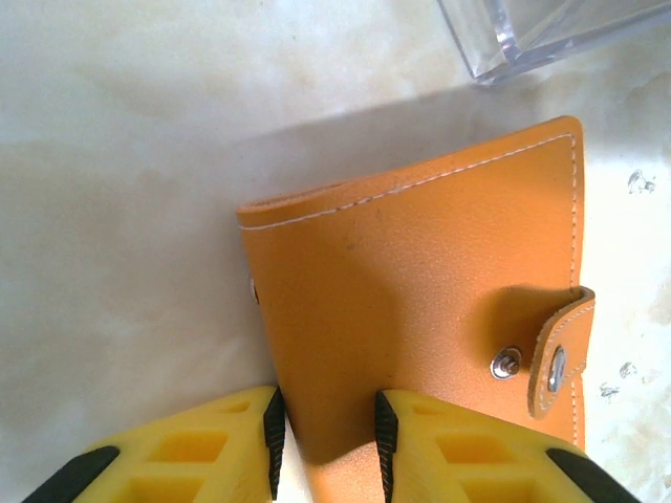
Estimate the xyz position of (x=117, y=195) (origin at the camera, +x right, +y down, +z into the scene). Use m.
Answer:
(-0.036, -0.010, 0.070)

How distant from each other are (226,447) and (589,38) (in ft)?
0.404

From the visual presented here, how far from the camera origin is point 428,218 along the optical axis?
0.078 m

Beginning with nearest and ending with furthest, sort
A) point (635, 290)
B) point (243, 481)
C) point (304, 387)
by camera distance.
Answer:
1. point (243, 481)
2. point (304, 387)
3. point (635, 290)

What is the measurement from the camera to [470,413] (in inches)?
2.98

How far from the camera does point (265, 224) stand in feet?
0.230

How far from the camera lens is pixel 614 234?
0.127 metres

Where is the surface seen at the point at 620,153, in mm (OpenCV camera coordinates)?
(84, -29, 118)

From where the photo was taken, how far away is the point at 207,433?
0.071m

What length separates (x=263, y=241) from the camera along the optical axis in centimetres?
7.1

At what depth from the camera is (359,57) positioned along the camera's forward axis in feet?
0.263

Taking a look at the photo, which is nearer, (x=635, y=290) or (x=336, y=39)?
(x=336, y=39)

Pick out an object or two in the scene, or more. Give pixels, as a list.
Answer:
- clear box [545, 37]

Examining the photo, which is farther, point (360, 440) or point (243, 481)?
point (360, 440)

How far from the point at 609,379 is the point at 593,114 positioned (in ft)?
0.318

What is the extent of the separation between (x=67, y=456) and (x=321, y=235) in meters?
0.065

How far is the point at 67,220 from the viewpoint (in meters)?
0.068

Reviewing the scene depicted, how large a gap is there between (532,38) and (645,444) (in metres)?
0.176
